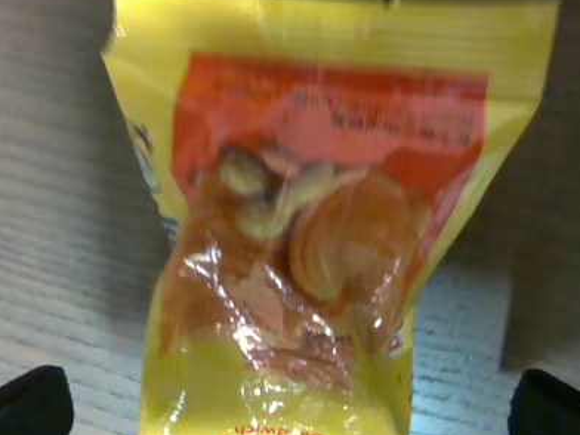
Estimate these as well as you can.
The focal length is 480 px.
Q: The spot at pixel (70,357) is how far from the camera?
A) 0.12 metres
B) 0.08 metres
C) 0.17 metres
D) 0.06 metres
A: A
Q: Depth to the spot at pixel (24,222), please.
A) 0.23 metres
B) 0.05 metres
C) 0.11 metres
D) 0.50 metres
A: C
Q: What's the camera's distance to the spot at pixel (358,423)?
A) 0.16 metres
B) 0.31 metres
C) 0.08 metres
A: C
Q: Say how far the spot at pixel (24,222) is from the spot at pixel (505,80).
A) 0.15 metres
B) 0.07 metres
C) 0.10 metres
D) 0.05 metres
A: C
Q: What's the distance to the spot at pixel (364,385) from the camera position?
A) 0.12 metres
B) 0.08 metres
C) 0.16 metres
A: B
